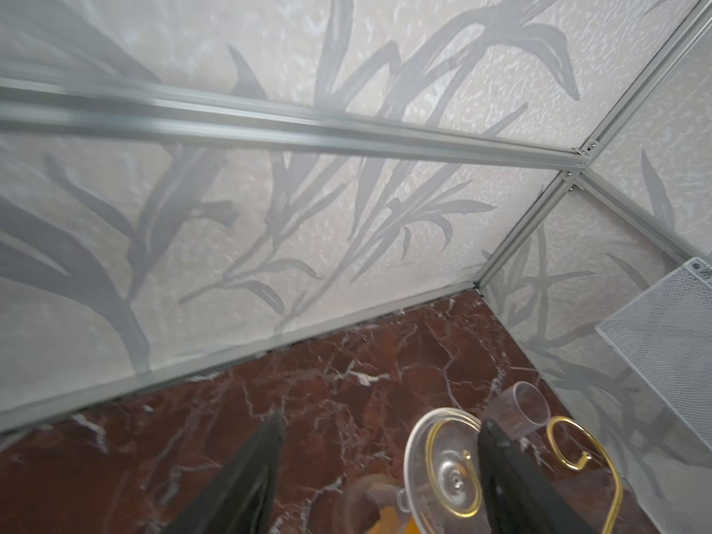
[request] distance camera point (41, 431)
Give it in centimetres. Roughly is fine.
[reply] Roughly 40 centimetres from the viewpoint.
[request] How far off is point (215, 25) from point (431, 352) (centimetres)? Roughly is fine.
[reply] Looks like 60 centimetres.
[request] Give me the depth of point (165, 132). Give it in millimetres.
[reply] I'd say 239 millimetres.
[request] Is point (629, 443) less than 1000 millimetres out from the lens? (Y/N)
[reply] Y
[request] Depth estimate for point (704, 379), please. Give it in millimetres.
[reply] I'd say 456 millimetres.
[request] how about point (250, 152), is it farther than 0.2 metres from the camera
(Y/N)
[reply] Y
